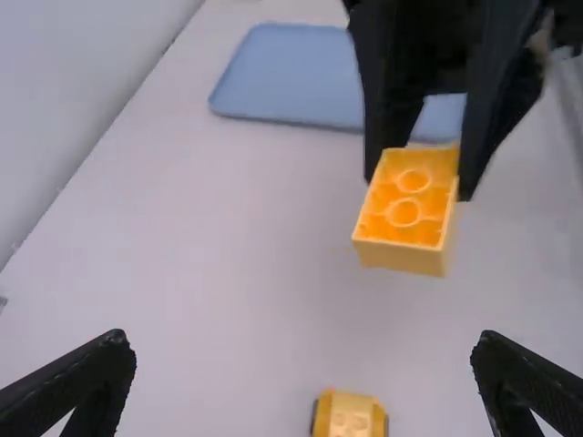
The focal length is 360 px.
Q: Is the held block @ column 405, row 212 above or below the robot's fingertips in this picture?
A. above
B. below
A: A
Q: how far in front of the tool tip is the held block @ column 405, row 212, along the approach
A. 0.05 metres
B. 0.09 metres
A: A
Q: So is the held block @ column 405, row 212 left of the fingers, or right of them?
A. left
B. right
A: B
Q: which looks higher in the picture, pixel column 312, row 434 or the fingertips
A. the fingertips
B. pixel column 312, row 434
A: A
